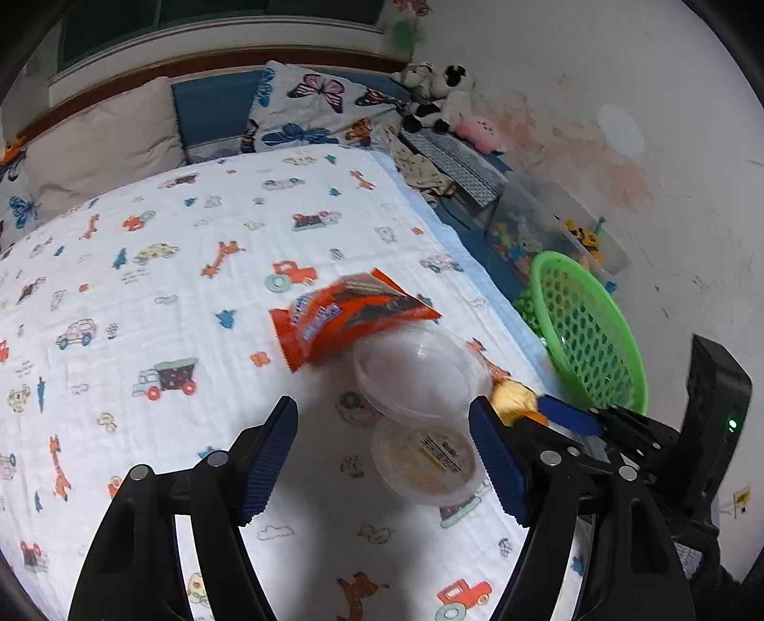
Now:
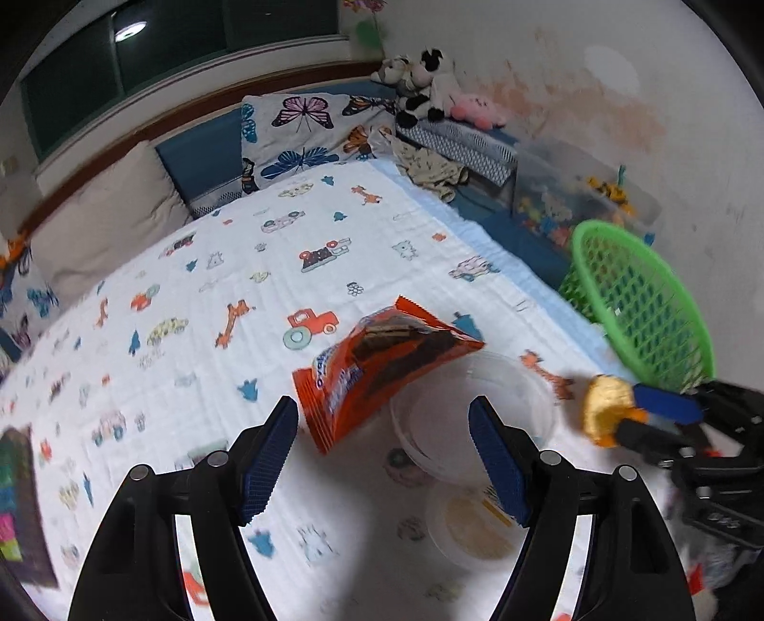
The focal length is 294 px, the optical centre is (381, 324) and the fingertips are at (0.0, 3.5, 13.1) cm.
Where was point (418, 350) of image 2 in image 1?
[388, 304]
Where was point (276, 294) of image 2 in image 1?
[265, 243]
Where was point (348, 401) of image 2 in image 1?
[323, 332]
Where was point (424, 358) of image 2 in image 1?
[394, 309]
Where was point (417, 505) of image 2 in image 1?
[361, 445]
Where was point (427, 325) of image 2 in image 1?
[396, 290]
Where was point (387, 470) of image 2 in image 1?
[338, 409]
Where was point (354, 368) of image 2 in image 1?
[333, 306]
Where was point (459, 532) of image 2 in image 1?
[398, 468]
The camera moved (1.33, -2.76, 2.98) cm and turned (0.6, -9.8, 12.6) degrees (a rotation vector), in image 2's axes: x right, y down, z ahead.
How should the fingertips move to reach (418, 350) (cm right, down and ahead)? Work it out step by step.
Same point in image 1: (388, 304)
Lens distortion: small
Corrected for the turn = (388, 304) rotated by (-0.6, 9.8, -12.6) degrees = (434, 300)
Disparity in y = 300 − 350 = -50 px
Pixels from centre = 300 − 324 = -24 px
Depth = (focal length × move down − pixels from centre × move ahead) / disparity = (294 × (-2.76) − (-24) × 2.98) / (-50) = (-811.44 − (-71.52)) / (-50) = -739.92 / (-50) = 14.8 cm
Right of the camera = (x − centre x) × depth / focal length = (418 − 381) × 14.8 / 294 = 1.9 cm
Down from the camera = (y − centre y) × depth / focal length = (350 − 324) × 14.8 / 294 = 1.3 cm
From the fingertips = (right, down, depth) − fingertips = (1.9, 1.3, 14.8) − (0.0, 3.5, 13.1) = (1.9, -2.2, 1.7) cm
Would the fingertips close on that exact spot? no
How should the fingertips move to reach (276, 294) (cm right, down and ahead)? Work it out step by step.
Same point in image 1: (265, 243)
Lens distortion: too large to triangulate
Estimated depth ≈ 24.6 cm
Right of the camera ≈ -9.2 cm
Down from the camera ≈ -2.7 cm
From the fingertips = (right, down, depth) − fingertips = (-9.2, -2.7, 24.6) − (0.0, 3.5, 13.1) = (-9.2, -6.2, 11.5) cm
Would the fingertips close on that exact spot? no
